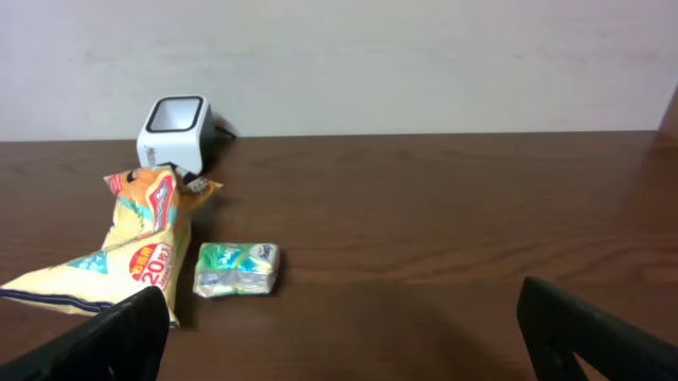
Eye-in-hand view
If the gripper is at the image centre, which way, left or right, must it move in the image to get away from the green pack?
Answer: right
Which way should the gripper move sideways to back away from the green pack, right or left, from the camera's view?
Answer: right
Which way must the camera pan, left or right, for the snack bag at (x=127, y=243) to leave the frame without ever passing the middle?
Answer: right
